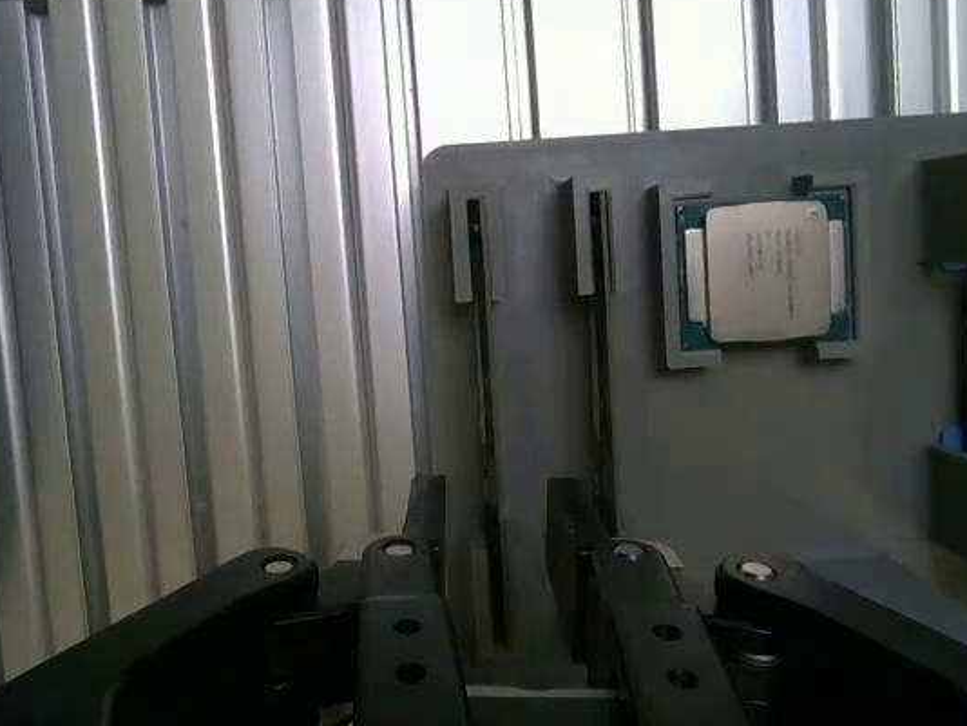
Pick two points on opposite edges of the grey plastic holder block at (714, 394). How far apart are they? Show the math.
True size ≈ 17.4 cm
Edge pixels: (427, 411), (955, 380)
Size in pixels = sqrt((955 - 427)^2 + (411 - 380)^2) = 529 px
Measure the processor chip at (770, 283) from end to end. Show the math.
True size ≈ 4.3 cm
Edge pixels: (765, 201), (774, 340)
Size in pixels = sqrt((774 - 765)^2 + (340 - 201)^2) = 139 px
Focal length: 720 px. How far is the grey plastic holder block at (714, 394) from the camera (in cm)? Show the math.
Distance = focal length * true size / size in pixels = 720 * 17.4 / 529 = 23.7 cm
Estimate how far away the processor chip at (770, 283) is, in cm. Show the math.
Distance = focal length * true size / size in pixels = 720 * 4.3 / 139 = 22.3 cm
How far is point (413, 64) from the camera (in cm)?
24.0
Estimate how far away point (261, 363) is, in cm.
24.5
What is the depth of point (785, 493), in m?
0.234
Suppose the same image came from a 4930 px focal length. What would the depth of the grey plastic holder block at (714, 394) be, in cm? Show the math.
Distance = focal length * true size / size in pixels = 4930 * 17.4 / 529 = 162.2 cm
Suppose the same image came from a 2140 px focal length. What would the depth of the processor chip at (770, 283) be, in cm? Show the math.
Distance = focal length * true size / size in pixels = 2140 * 4.3 / 139 = 66.2 cm
